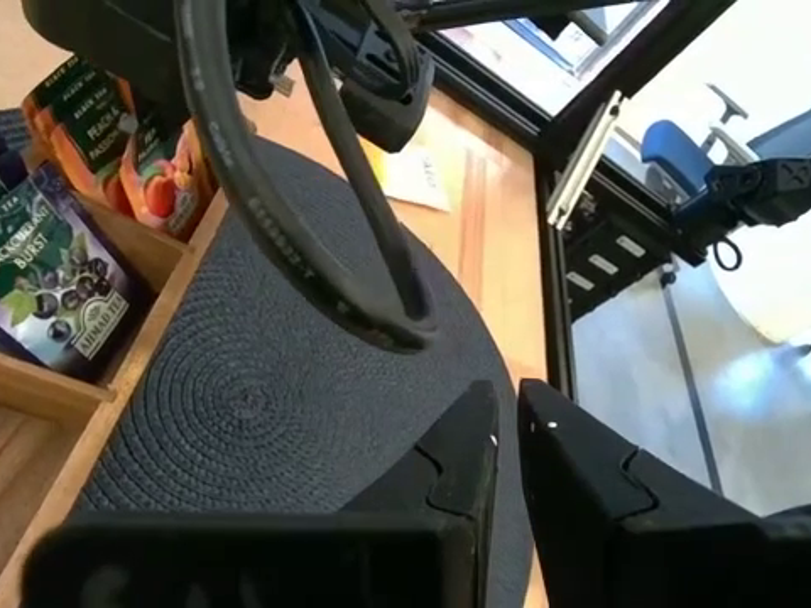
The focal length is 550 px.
Align with the dark purple blackcurrant tea sachet seen at (41, 281): left or right? Left
At what distance from the camera does the dark purple blackcurrant tea sachet seen at (41, 281) appear? Give it in inches. 8.0 in
